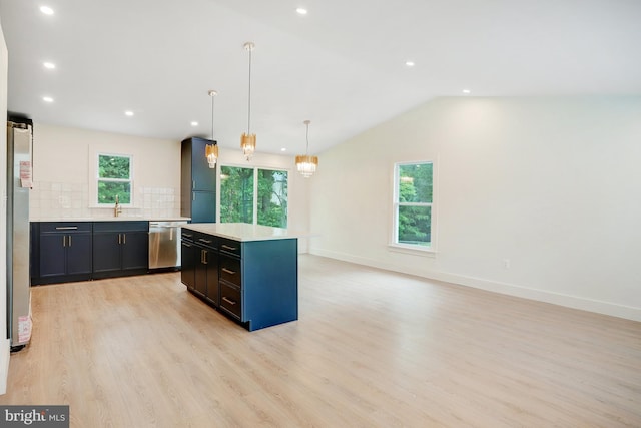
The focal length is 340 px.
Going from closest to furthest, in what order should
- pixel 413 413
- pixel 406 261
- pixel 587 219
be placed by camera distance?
pixel 413 413 < pixel 587 219 < pixel 406 261

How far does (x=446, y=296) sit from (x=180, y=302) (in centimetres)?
338

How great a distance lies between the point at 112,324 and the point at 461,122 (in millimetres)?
5206

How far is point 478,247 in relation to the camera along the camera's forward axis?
5.05m

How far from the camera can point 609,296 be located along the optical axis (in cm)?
387

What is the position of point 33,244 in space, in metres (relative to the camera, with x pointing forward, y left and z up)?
(4.68, 3.95, -0.41)

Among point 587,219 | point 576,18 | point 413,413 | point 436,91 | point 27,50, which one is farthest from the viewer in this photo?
point 436,91

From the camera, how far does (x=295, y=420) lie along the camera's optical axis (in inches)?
74.4

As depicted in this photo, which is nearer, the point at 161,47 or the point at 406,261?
the point at 161,47

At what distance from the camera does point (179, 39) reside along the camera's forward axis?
3.46 meters

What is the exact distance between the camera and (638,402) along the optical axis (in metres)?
2.13

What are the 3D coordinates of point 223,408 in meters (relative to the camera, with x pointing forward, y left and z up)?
(1.99, 0.57, -1.14)

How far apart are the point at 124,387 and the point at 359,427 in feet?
4.98

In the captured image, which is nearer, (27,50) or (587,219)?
(27,50)

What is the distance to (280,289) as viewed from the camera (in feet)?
11.2

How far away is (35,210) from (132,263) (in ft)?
5.00

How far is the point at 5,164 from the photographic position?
2348mm

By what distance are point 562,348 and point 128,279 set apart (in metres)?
5.52

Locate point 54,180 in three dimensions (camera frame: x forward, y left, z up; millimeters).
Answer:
(5180, 4044, 503)

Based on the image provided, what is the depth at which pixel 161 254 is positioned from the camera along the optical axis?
5.59 m

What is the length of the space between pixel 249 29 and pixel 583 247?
4.49 m

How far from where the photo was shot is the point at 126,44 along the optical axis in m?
3.45
